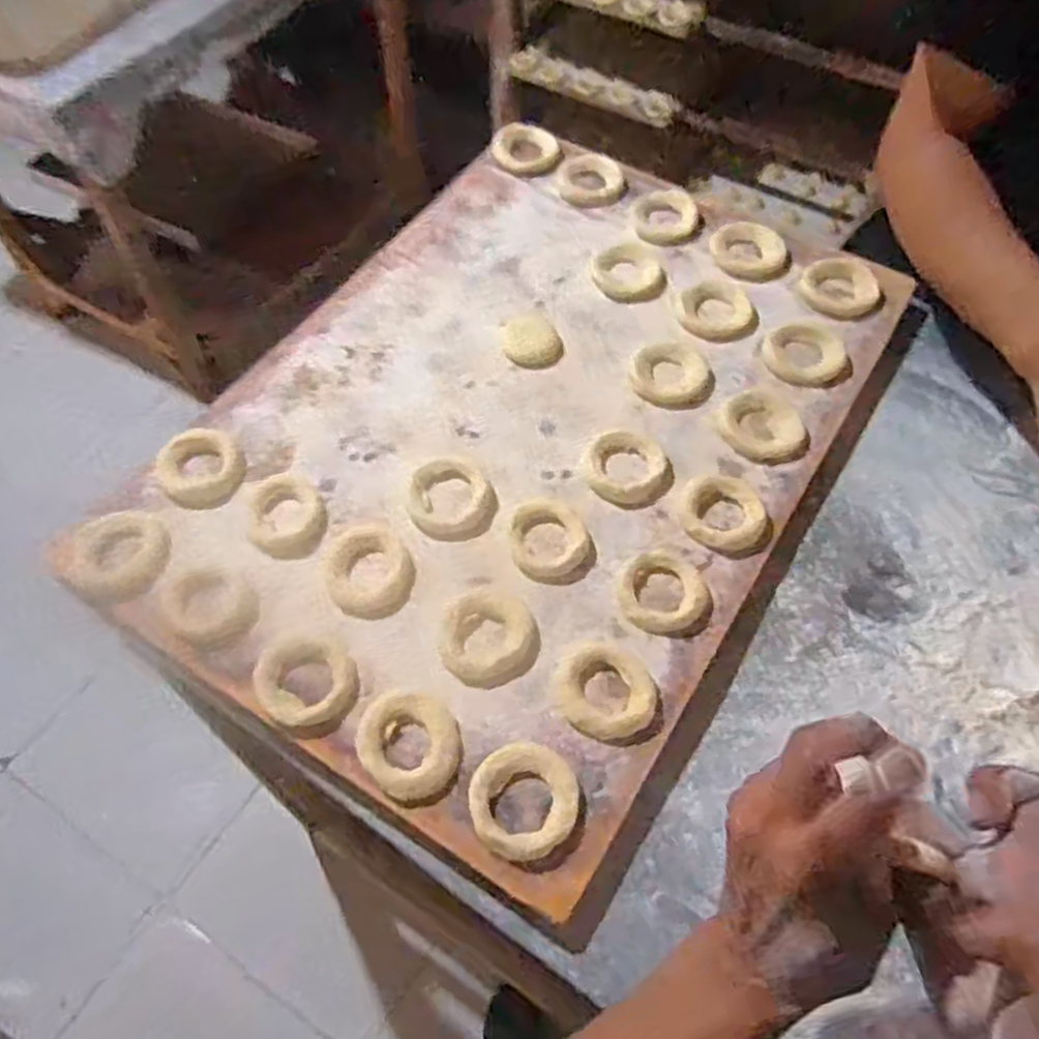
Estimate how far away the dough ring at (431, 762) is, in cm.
47.7
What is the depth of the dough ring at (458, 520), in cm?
57.5
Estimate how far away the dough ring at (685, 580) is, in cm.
53.7
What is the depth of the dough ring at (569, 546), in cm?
55.4
